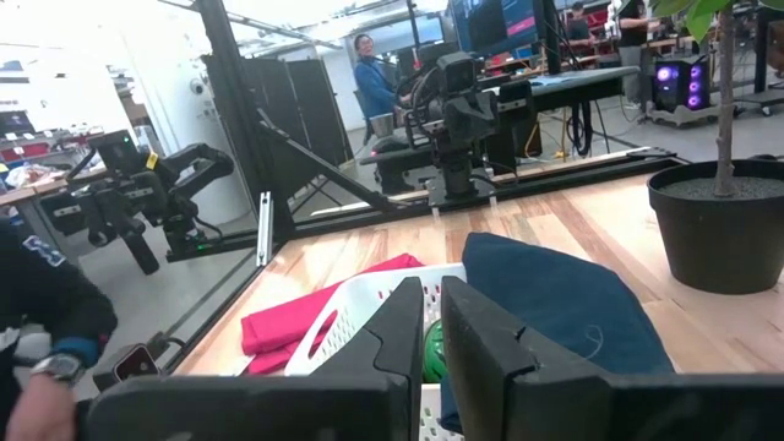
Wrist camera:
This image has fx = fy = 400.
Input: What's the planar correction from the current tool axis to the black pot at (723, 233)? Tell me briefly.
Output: Shift 27.5 cm to the right and 7.3 cm down.
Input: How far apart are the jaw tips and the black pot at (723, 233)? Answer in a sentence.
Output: Measured from the fingertips, the black pot at (723, 233) is 36.0 cm away.
